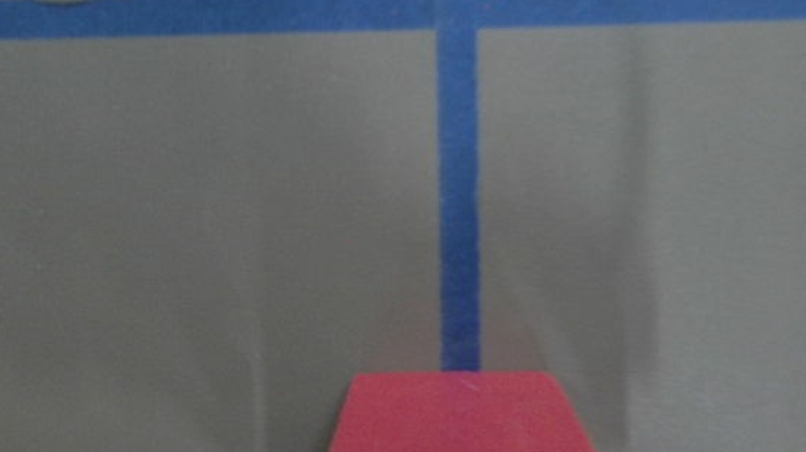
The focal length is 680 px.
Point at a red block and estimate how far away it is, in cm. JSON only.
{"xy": [411, 426], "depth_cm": 13.9}
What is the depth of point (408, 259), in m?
0.169
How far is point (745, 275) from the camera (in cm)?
17.0
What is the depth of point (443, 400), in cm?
15.3
